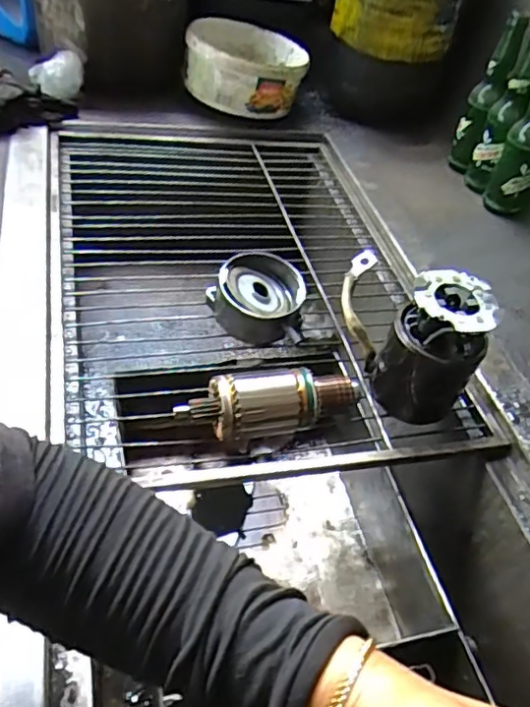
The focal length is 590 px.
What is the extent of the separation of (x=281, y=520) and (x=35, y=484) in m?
0.47

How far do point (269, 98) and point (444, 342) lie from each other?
55.8 centimetres

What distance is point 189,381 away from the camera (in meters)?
0.58

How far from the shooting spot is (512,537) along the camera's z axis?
55.4 centimetres

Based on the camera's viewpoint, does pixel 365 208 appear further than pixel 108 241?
Yes

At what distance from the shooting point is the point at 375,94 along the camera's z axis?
0.99 meters

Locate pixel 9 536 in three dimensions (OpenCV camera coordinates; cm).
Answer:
(-10.9, 7.8, 25.0)

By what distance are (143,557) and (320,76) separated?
97.5cm

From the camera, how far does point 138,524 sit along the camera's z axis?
0.28m

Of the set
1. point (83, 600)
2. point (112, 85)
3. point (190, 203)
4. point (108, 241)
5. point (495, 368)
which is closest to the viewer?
point (83, 600)

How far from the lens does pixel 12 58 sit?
1.03 meters

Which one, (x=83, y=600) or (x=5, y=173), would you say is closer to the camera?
(x=83, y=600)

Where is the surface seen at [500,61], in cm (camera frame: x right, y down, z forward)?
(31.9, -39.6, 82.3)

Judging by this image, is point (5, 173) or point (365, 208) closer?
point (5, 173)

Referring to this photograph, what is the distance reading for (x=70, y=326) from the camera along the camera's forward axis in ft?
2.04

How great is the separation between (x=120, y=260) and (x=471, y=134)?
55.5 centimetres

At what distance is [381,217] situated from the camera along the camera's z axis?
833mm

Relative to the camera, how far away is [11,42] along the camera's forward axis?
3.507 ft

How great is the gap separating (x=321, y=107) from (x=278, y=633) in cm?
94.2

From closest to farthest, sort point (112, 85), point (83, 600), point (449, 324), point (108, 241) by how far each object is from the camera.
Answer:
1. point (83, 600)
2. point (449, 324)
3. point (108, 241)
4. point (112, 85)

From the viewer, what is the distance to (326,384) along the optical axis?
55.5 centimetres

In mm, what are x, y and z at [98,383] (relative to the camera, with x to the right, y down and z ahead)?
(-162, 30, 576)

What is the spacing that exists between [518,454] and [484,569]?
0.12m
